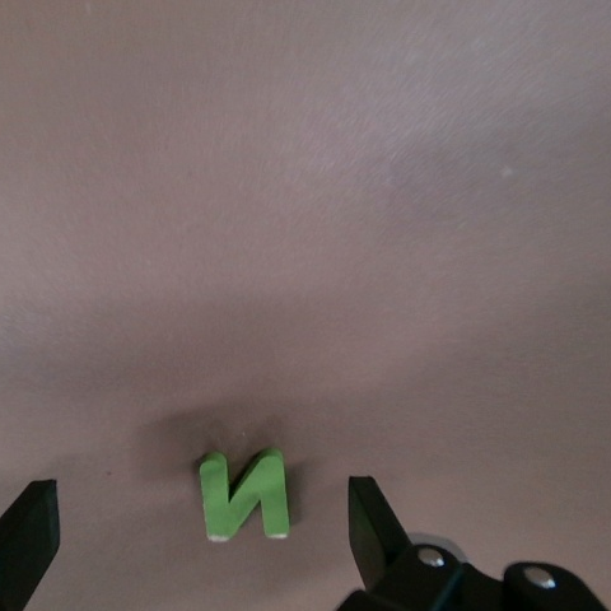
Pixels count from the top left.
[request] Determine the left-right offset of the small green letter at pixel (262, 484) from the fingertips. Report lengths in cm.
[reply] 2.0 cm right
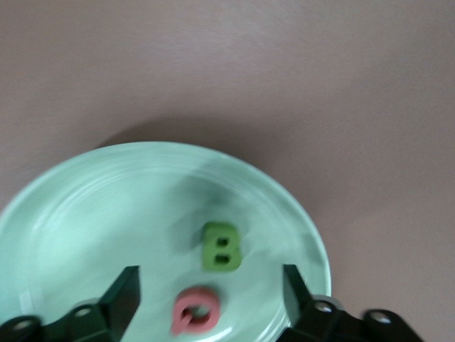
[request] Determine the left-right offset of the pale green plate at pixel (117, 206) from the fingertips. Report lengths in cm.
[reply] 5.6 cm left
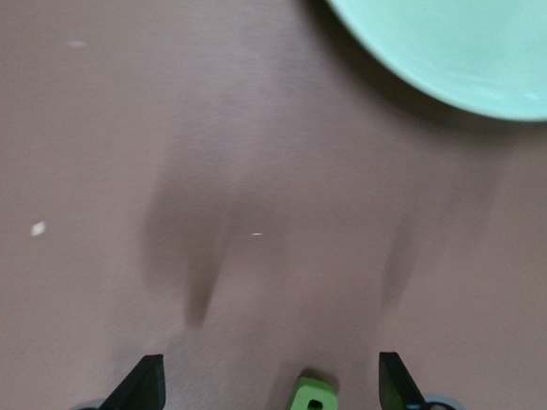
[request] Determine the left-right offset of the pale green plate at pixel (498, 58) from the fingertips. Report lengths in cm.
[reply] 10.2 cm right
